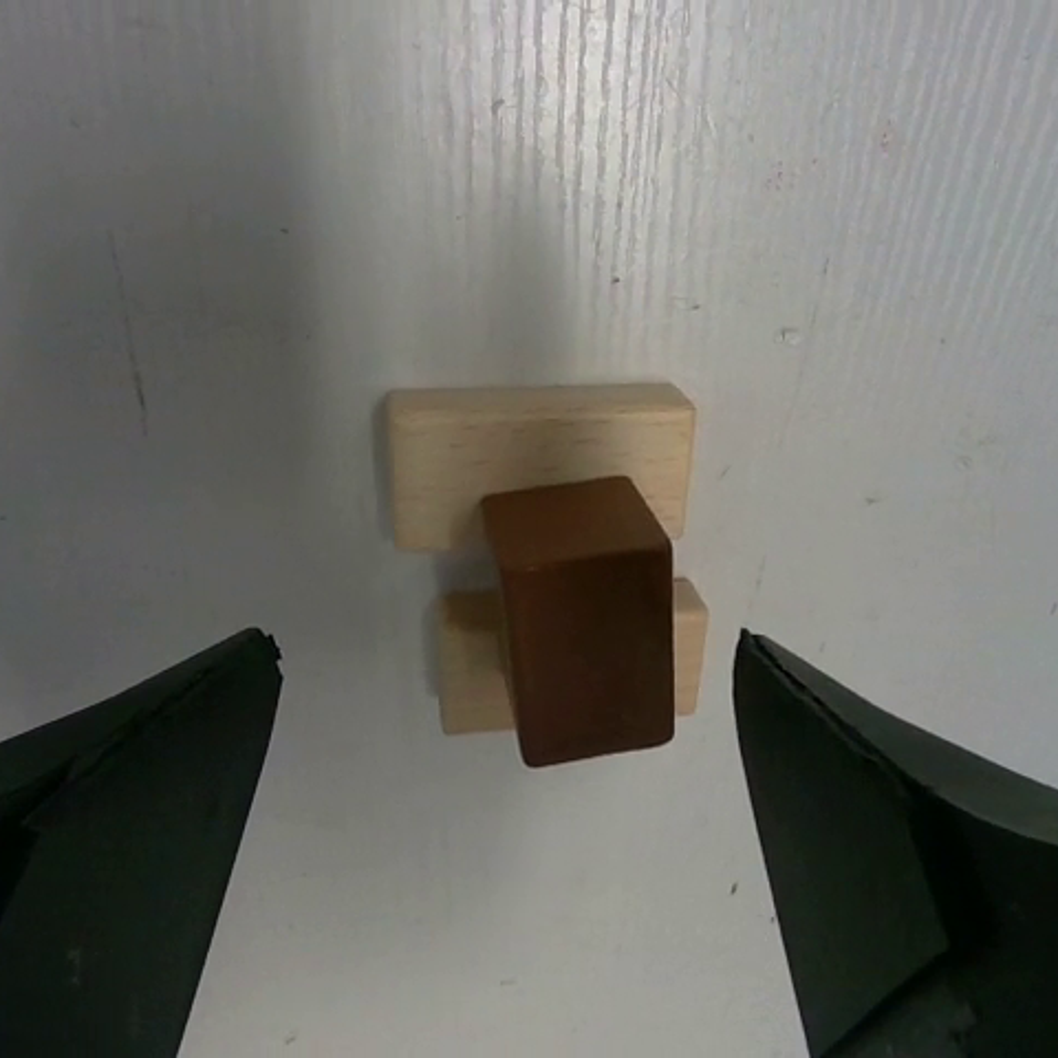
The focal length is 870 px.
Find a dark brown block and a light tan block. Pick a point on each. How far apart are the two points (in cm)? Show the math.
Dark brown block: at (583, 552), depth ≈ 14.5 cm
Light tan block: at (463, 446), depth ≈ 16.3 cm
Gap in the image plane ≈ 2.9 cm
Depth gap = 16.3 − 14.5 = 1.8 cm
Total distance = √(gap in the image plane² + depth gap²) = √(2.9² + 1.8²) = 3.4 cm
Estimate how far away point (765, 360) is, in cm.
17.8
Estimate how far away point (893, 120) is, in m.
0.159
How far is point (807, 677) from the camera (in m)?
0.114
